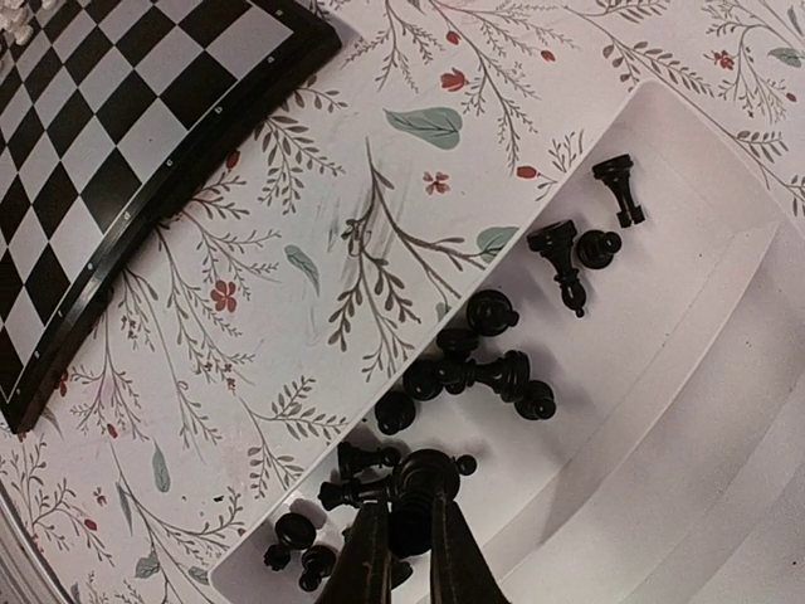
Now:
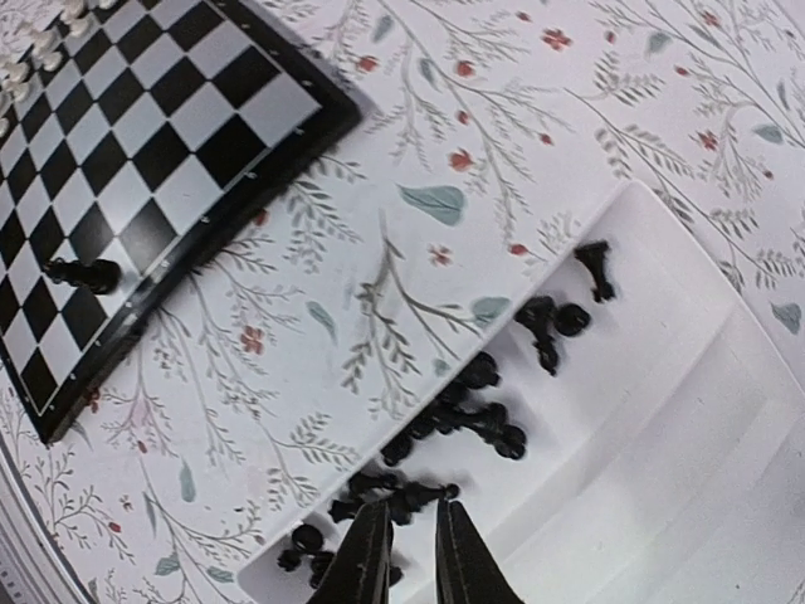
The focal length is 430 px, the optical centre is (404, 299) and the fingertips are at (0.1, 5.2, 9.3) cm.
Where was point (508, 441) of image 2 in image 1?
[532, 397]
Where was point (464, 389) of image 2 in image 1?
[476, 337]
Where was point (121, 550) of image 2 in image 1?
[99, 550]
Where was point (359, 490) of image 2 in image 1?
[353, 468]
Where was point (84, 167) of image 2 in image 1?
[50, 131]
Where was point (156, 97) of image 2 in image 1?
[123, 49]
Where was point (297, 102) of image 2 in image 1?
[268, 32]
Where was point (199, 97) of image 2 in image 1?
[167, 42]
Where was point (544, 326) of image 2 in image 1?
[567, 255]
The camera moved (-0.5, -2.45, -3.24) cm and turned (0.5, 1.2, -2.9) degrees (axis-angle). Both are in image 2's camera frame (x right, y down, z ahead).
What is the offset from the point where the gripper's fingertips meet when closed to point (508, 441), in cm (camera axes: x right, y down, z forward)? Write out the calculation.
Same point in image 1: (532, 397)
Lens distortion: too large to triangulate
Estimated depth ≈ 18.4 cm
Right of the camera ≈ 4.7 cm
Down from the camera ≈ 6.5 cm
Offset = (right, down, depth) − fingertips = (4.7, 6.5, 18.4) − (0.1, 5.2, 9.3) = (4.6, 1.3, 9.1) cm
If I closed now, would that point be between the fingertips? no
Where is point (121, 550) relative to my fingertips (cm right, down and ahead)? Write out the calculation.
Same point in image 1: (99, 550)
Lens distortion: too large to triangulate
Estimated depth ≈ 20.5 cm
Right of the camera ≈ -18.5 cm
Down from the camera ≈ 16.4 cm
Offset = (right, down, depth) − fingertips = (-18.5, 16.4, 20.5) − (0.1, 5.2, 9.3) = (-18.6, 11.2, 11.2) cm
If I closed now, would that point be between the fingertips? no
